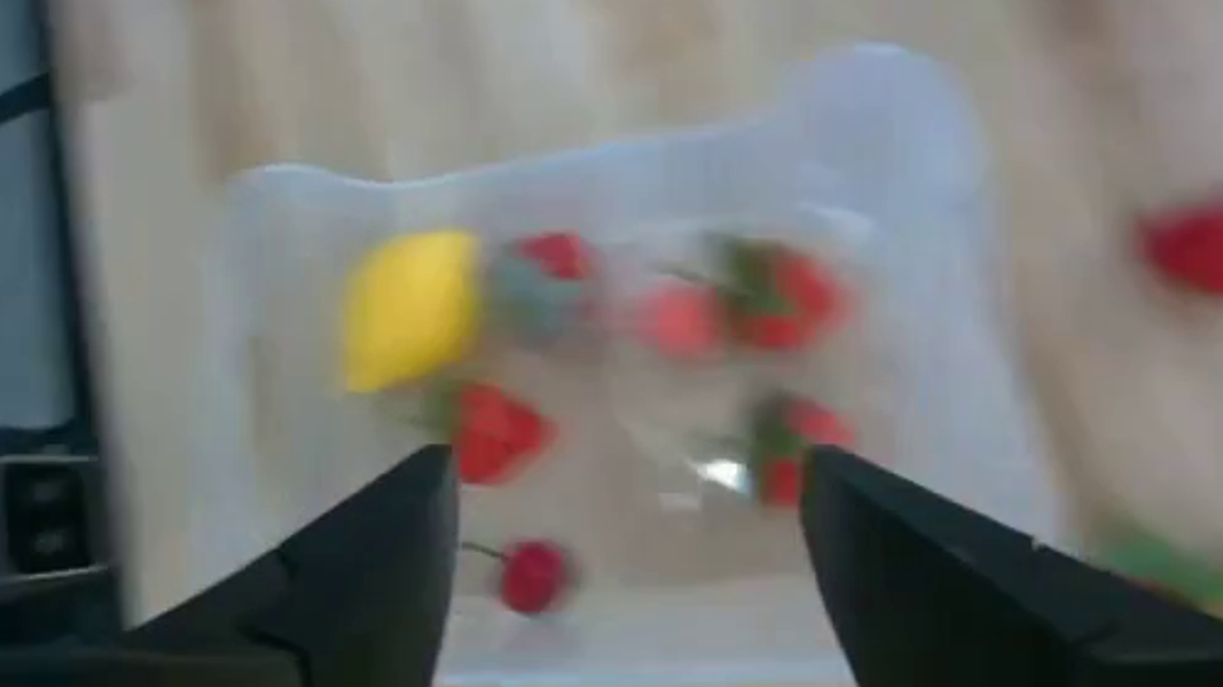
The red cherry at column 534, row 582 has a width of 2.2cm.
